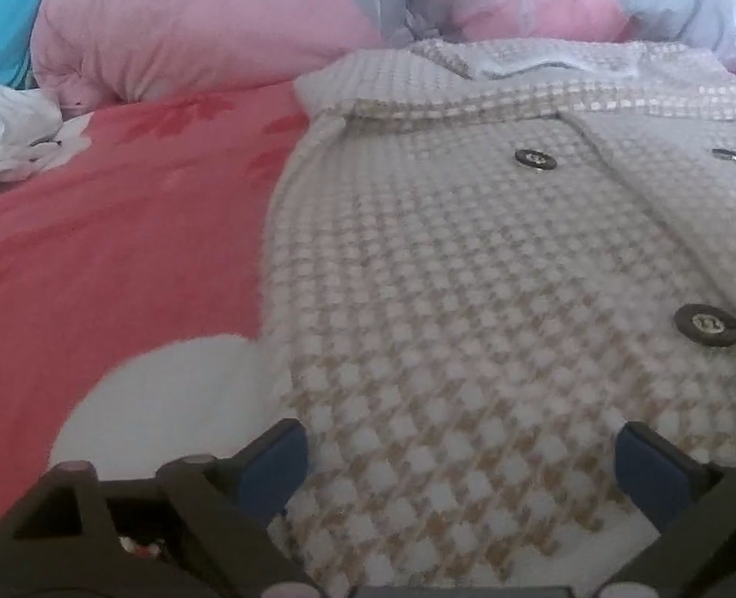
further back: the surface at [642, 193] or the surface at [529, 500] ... the surface at [642, 193]
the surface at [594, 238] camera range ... 10 inches
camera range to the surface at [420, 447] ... 6 inches
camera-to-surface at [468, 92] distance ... 17 inches
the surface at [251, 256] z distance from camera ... 11 inches
